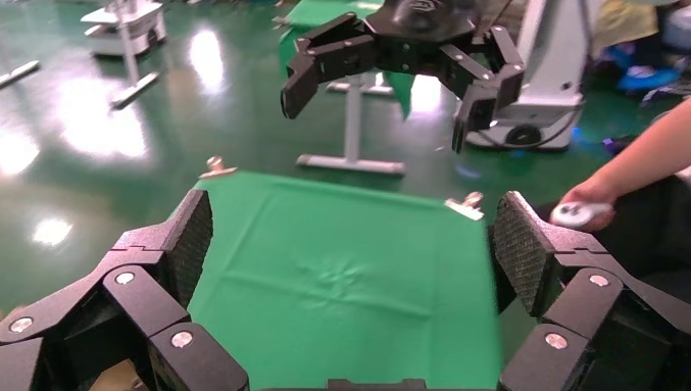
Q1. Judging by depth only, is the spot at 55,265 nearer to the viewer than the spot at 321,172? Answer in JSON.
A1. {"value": true}

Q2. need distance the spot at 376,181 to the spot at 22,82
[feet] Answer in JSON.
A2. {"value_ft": 8.2}

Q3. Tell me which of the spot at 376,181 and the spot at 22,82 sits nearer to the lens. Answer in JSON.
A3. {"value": "spot at 376,181"}

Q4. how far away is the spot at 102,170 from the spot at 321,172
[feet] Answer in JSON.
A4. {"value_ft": 3.5}

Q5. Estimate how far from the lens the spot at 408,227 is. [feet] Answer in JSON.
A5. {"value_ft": 2.8}

